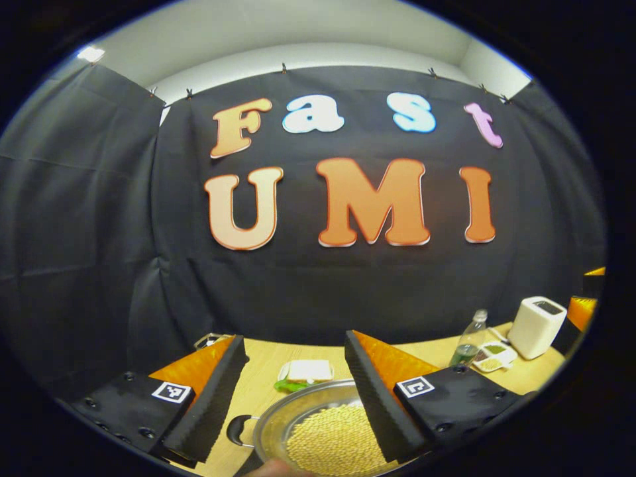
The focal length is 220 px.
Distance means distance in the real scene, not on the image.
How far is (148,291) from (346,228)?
0.795 metres

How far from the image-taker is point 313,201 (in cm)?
66.9

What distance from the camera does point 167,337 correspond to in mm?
629

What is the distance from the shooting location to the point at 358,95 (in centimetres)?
66.6

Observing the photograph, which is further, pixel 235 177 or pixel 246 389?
pixel 235 177

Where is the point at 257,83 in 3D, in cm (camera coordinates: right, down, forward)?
(-24.6, -85.1, 72.2)

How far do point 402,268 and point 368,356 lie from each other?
0.586 metres

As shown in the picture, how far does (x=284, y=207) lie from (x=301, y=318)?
0.441 metres

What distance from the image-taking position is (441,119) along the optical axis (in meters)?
0.606

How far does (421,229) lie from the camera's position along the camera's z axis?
24.59 inches

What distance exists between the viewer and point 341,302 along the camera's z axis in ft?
2.208

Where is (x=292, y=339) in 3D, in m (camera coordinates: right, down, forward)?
(-0.084, 0.437, 0.720)

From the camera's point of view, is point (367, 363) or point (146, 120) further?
point (146, 120)

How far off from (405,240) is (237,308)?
2.175ft

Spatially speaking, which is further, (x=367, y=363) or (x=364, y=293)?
(x=364, y=293)

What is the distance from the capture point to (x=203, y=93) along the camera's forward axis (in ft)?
2.430

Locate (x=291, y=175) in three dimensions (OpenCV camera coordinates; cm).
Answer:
(-8.3, -24.2, 68.0)

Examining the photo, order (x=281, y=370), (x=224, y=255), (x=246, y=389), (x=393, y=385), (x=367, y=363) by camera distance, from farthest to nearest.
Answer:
1. (x=224, y=255)
2. (x=281, y=370)
3. (x=246, y=389)
4. (x=367, y=363)
5. (x=393, y=385)

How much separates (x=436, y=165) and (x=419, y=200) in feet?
0.543

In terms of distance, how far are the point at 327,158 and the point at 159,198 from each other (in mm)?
699

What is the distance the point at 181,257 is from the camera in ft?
2.357

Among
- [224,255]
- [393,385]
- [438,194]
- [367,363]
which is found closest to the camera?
[393,385]

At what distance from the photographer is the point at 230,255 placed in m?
0.712
